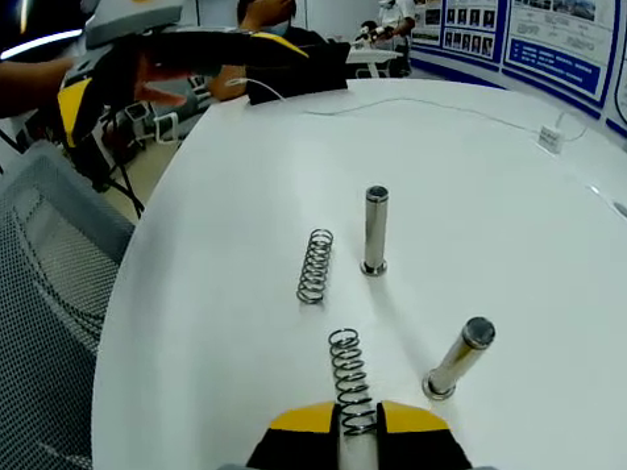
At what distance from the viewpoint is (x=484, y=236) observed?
184 mm

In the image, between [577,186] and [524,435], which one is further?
[577,186]

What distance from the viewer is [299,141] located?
1.140 ft

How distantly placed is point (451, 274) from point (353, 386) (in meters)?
0.095

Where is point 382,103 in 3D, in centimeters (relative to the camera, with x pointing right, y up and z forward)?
(11.9, 25.2, 47.1)

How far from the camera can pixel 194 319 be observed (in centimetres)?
16.0

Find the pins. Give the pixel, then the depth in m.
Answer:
(374,231), 0.147 m

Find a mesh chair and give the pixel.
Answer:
(15, 342)

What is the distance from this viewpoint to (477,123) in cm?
39.0

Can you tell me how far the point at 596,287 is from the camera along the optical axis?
0.423 feet

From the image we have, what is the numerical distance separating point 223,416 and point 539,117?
807 millimetres

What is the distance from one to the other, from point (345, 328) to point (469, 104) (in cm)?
57.6

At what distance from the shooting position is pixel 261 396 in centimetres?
11.9

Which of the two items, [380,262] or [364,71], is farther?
[364,71]

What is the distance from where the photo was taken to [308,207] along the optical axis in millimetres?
232

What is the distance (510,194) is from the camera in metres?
0.225

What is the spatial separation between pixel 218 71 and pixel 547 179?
0.366 m

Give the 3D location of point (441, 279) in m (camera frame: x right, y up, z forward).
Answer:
(0.080, -0.027, 0.159)

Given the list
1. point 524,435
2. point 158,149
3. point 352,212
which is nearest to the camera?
point 524,435
